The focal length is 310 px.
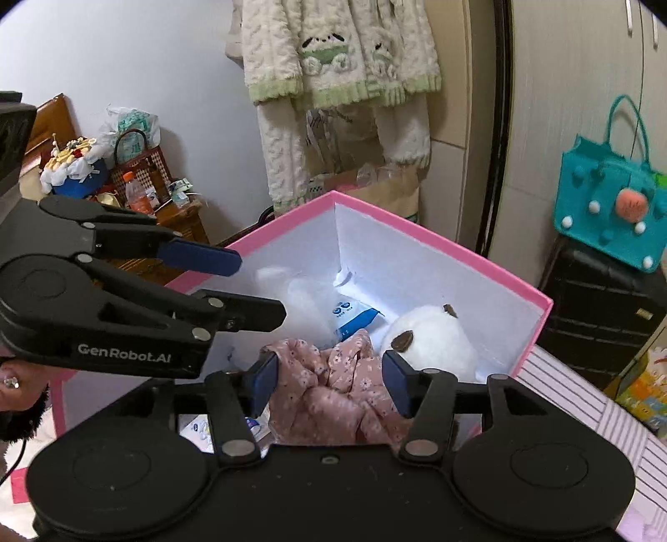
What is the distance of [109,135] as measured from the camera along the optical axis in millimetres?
739

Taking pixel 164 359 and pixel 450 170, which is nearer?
pixel 164 359

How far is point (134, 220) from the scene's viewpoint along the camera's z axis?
0.515 ft

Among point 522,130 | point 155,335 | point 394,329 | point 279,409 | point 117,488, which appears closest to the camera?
point 117,488

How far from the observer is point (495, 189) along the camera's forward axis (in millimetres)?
769

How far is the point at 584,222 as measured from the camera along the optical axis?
1.586 ft

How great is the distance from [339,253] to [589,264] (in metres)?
0.576

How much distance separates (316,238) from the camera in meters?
0.277

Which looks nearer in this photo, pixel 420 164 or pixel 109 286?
pixel 109 286

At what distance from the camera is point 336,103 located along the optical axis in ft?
2.123

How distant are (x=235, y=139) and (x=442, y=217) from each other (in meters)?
0.900

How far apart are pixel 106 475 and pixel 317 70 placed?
768mm

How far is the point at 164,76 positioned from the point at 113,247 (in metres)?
1.143

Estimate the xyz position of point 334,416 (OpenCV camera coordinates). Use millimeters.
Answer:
(3, 65, 150)

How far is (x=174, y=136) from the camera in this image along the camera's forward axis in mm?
999

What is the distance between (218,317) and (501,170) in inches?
33.68

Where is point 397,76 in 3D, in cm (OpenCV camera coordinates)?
(19.0, -58.0, 69.6)

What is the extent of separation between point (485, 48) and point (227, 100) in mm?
974

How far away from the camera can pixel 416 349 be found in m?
0.188

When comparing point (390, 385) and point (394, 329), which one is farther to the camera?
point (394, 329)

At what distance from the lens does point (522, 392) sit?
81 millimetres

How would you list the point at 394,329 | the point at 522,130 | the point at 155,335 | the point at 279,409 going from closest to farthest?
the point at 155,335 < the point at 279,409 < the point at 394,329 < the point at 522,130

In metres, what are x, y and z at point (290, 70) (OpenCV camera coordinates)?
(-0.081, -0.463, 0.540)
